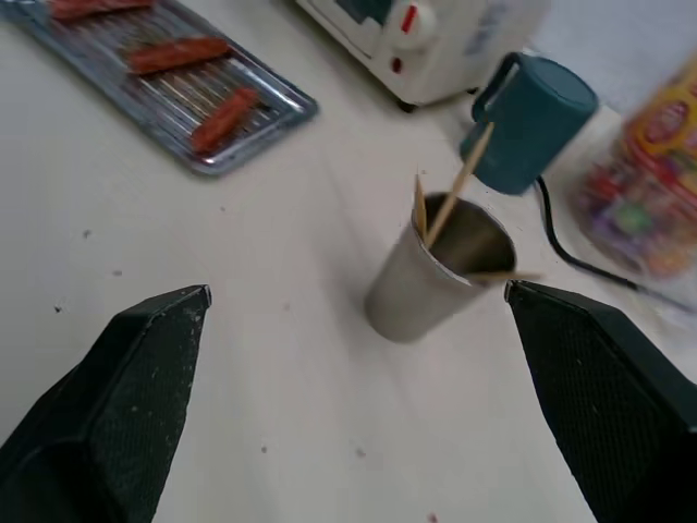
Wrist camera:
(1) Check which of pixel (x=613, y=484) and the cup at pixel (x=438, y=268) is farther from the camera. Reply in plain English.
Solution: The more distant is the cup at pixel (x=438, y=268).
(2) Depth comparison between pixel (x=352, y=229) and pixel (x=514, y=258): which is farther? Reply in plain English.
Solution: Pixel (x=352, y=229) is further away.
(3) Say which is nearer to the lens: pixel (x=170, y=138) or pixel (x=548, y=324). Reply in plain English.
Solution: Should be pixel (x=548, y=324).
